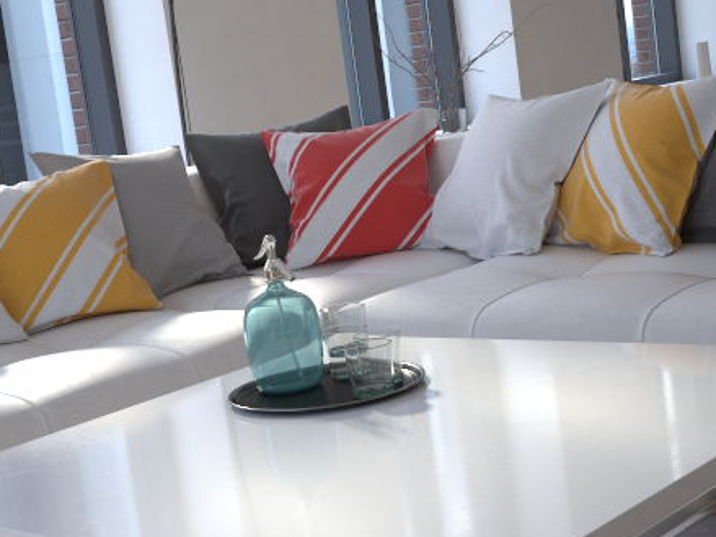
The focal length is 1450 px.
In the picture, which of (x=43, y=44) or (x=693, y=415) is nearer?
(x=693, y=415)

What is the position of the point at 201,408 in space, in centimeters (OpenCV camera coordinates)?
(-26, 23, 238)

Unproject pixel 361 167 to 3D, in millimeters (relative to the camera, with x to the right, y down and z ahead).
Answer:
(8, -286, 4115)

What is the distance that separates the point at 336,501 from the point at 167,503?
238 mm

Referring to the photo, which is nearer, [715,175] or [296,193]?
[715,175]

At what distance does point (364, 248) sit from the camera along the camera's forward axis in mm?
4078

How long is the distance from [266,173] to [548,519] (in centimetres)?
278

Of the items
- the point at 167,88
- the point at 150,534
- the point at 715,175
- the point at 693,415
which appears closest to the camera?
the point at 150,534

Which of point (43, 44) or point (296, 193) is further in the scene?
point (43, 44)

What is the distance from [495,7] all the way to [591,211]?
383cm

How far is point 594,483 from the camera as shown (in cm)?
171

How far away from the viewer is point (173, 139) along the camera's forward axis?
5584 millimetres

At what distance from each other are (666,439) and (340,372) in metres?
0.74

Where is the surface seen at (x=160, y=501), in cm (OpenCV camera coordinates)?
(-26, 30, 187)

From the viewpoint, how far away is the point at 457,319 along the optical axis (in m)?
3.19

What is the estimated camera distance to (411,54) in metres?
7.37

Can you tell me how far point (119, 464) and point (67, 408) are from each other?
0.80 metres

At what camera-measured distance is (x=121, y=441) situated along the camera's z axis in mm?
2227

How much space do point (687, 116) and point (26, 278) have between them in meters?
1.65

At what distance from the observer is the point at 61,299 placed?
11.6 feet

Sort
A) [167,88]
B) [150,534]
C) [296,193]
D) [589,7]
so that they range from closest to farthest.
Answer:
1. [150,534]
2. [296,193]
3. [167,88]
4. [589,7]

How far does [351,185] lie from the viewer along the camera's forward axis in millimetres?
4091

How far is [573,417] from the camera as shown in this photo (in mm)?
2025
